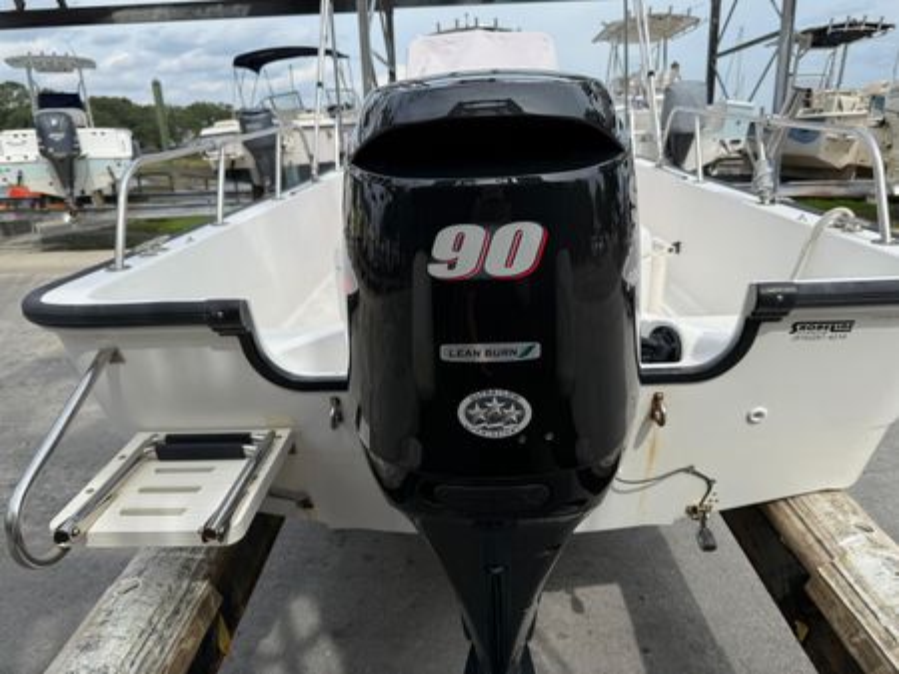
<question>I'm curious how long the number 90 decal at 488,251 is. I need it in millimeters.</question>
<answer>Approximately 185 mm</answer>
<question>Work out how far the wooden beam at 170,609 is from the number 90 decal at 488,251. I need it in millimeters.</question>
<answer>Approximately 992 mm</answer>
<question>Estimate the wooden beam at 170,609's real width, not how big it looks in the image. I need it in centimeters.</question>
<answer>Approximately 28.0 cm</answer>
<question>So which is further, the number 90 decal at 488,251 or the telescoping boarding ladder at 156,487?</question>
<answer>The telescoping boarding ladder</answer>
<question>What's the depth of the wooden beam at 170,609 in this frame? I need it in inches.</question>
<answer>Approximately 74.3 in</answer>
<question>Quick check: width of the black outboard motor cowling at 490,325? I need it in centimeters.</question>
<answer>Approximately 48.5 cm</answer>
